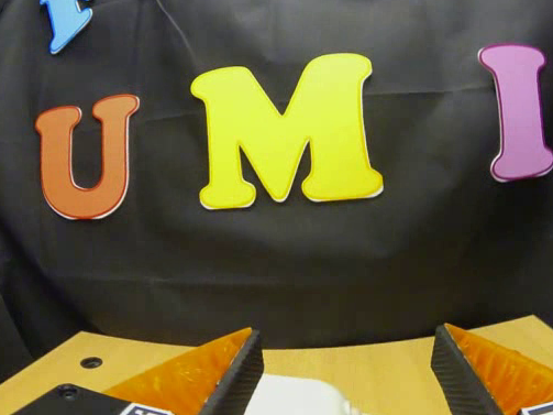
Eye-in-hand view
The estimated depth of the point at (442, 241) from the camera is 54.2 cm.
The Euclidean distance from the point at (189, 310) to the point at (317, 314) measures 24.8 cm.
From where the picture was taken, the point at (466, 225) is about 53.0 cm away.
Along the camera's viewing axis, the point at (440, 269) is 55.0 cm out.
The distance from the camera to the point at (317, 314) comes out to 60.0 cm.
